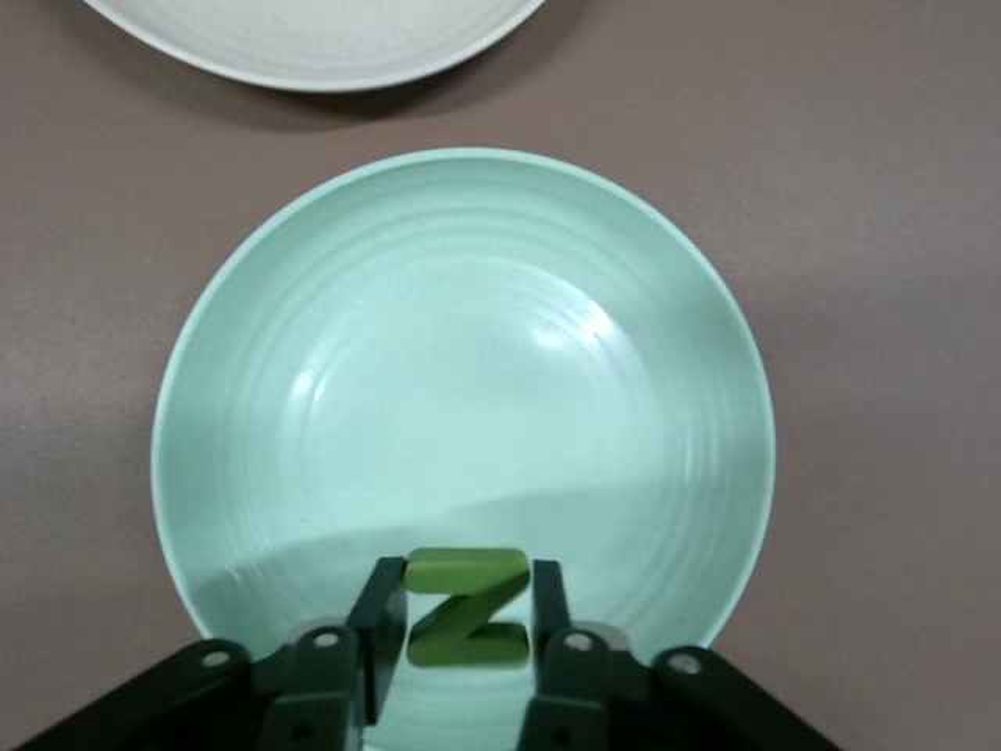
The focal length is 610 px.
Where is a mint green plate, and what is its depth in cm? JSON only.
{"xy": [466, 348], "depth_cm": 21.1}
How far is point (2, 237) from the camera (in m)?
0.195
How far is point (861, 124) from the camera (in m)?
0.233
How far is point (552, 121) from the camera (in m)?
0.217
